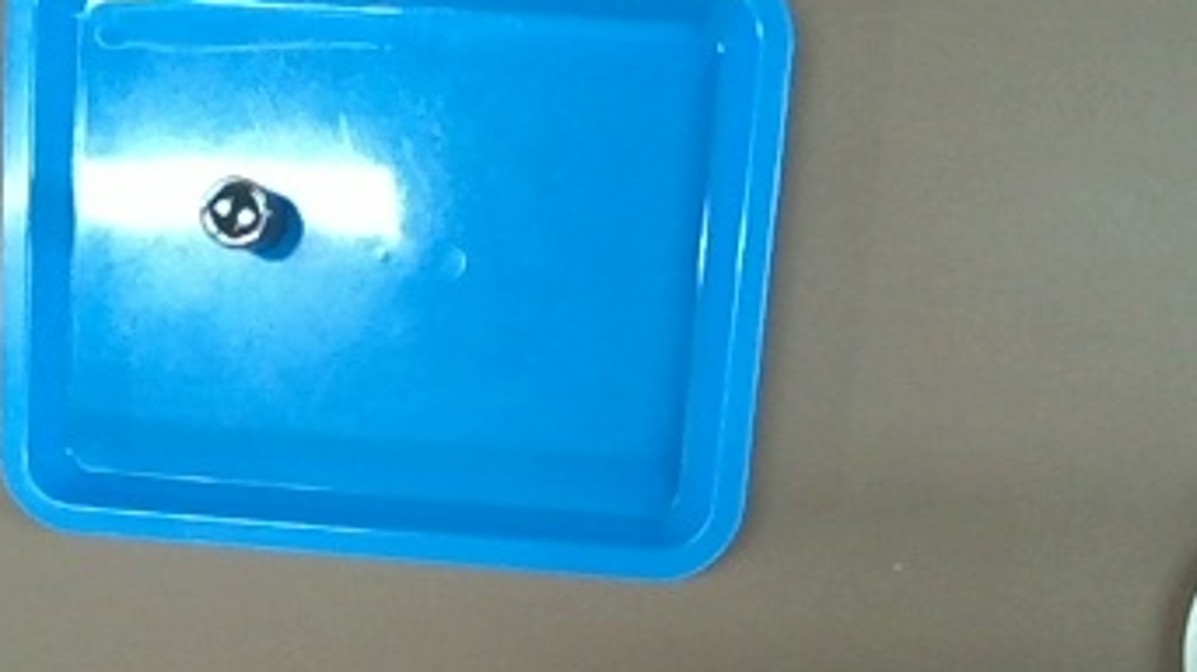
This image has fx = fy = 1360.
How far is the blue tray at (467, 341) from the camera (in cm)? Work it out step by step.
Actual span ≈ 32.9 cm
Edge pixels: (6, 222), (767, 270)
Span in pixels = sqrt((767 - 6)^2 + (270 - 222)^2) = 763 px
Depth = focal length * actual span / span in pixels = 1360 * 32.9 / 763 = 58.6 cm
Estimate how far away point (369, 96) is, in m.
0.596
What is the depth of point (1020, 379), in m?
0.599
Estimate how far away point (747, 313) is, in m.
0.579
